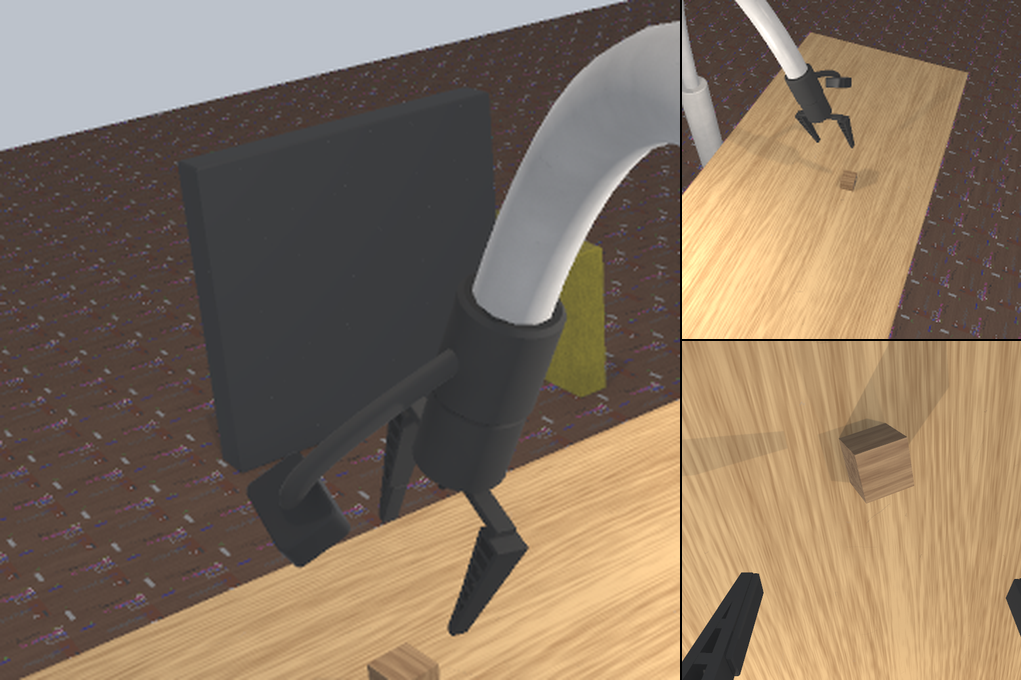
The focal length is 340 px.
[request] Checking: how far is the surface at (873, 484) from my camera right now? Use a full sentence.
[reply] Along the camera's viewing axis, the surface at (873, 484) is 0.221 m out.
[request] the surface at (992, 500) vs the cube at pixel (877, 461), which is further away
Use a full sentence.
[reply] Of the two, the surface at (992, 500) and the cube at pixel (877, 461), the farther is the surface at (992, 500).
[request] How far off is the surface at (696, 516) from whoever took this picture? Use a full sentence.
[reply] From the viewpoint of this photo, the surface at (696, 516) is 0.231 m away.
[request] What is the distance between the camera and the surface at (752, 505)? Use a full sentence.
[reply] From the lens, the surface at (752, 505) is about 0.240 m away.
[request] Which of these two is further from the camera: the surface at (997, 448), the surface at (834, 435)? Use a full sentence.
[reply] Ranking the surface at (997, 448) and the surface at (834, 435) by depth, the farther comes out as the surface at (997, 448).
